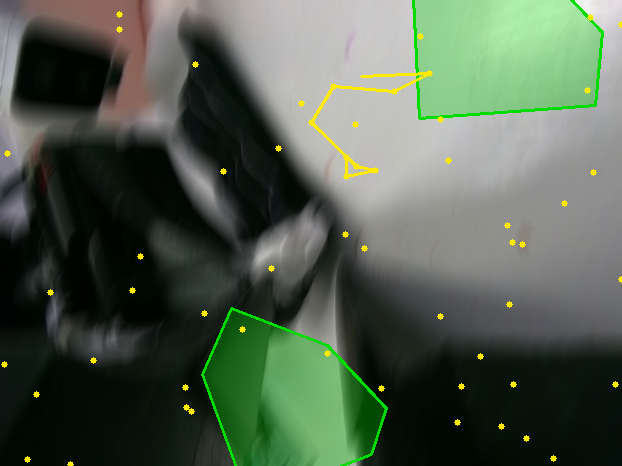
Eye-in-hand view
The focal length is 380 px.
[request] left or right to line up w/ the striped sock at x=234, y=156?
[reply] Left.
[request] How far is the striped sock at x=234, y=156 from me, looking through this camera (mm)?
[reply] Approximately 178 mm.
